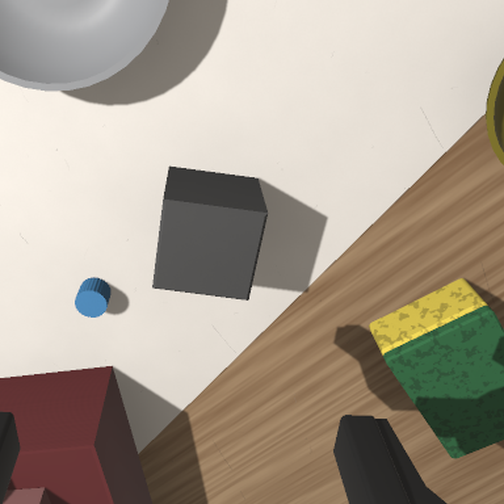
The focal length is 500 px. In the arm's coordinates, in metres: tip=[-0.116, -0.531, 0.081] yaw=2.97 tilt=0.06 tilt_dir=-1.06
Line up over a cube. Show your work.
Cube: pixel (209, 234)
Going straight down, the gripper lands at: (188, 233)
Error right in the picture ≈ 0.009 m
Error up in the picture ≈ 0.001 m
Picture right, in the arm's axes = (cos(yaw), sin(yaw)) = (cos(2.97), sin(2.97)) = (-0.985, 0.171)
Picture up, in the arm's axes = (-sin(yaw), cos(yaw)) = (-0.171, -0.985)
Move = error right * picture right + error up * picture up = 0.009 * (-0.985, 0.171) + 0.001 * (-0.171, -0.985) = (-0.009, 0.001) m
New position = tip + move = (-0.116, -0.531) + (-0.009, 0.001) = (-0.125, -0.530) m
Length of the move = sqrt((-0.009)^2 + 0.001^2) = 0.009 m
Already lined up (within 0.02 m)? 0.009 < 0.02, so yes
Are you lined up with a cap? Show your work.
Cap: pixel (92, 297)
Going straight down, the gripper lands at: (188, 233)
Error right in the picture ≈ -0.049 m
Error up in the picture ≈ -0.054 m
Picture right, in the arm's axes = (cos(yaw), sin(yaw)) = (cos(2.97), sin(2.97)) = (-0.985, 0.171)
Picture up, in the arm's axes = (-sin(yaw), cos(yaw)) = (-0.171, -0.985)
Move = error right * picture right + error up * picture up = -0.049 * (-0.985, 0.171) + (-0.054) * (-0.171, -0.985) = (0.057, 0.045) m
New position = tip + move = (-0.116, -0.531) + (0.057, 0.045) = (-0.059, -0.486) m
Length of the move = sqrt(0.057^2 + 0.045^2) = 0.073 m
Lined up (within 0.02 m)? 0.073 >= 0.02, so no
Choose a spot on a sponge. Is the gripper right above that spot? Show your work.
Sponge: pixel (460, 369)
Going straight down, the gripper lands at: (188, 233)
Error right in the picture ≈ 0.139 m
Error up in the picture ≈ -0.078 m
Picture right, in the arm's axes = (cos(yaw), sin(yaw)) = (cos(2.97), sin(2.97)) = (-0.985, 0.171)
Picture up, in the arm's axes = (-sin(yaw), cos(yaw)) = (-0.171, -0.985)
Move = error right * picture right + error up * picture up = 0.139 * (-0.985, 0.171) + (-0.078) * (-0.171, -0.985) = (-0.124, 0.101) m
New position = tip + move = (-0.116, -0.531) + (-0.124, 0.101) = (-0.240, -0.430) m
Length of the move = sqrt((-0.124)^2 + 0.101^2) = 0.160 m
Lined up (within 0.02 m)? 0.160 >= 0.02, so no
